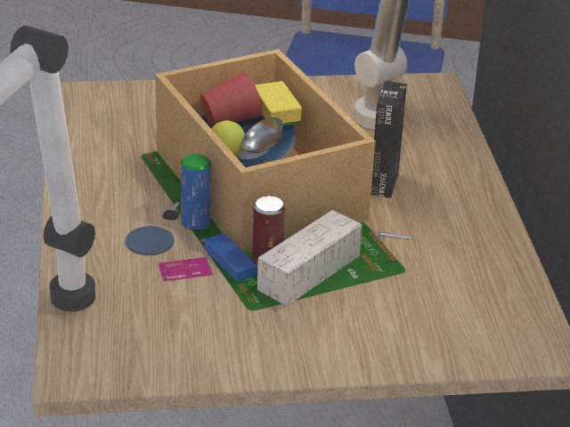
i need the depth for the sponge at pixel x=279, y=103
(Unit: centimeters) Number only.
267
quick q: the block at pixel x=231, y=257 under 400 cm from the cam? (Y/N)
Y
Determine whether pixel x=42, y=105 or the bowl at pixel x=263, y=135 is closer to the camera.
pixel x=42, y=105
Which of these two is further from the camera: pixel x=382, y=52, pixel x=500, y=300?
pixel x=382, y=52
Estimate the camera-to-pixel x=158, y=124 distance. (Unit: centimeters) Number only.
273
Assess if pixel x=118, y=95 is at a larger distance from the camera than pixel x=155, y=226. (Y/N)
Y
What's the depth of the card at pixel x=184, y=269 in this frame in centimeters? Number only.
246
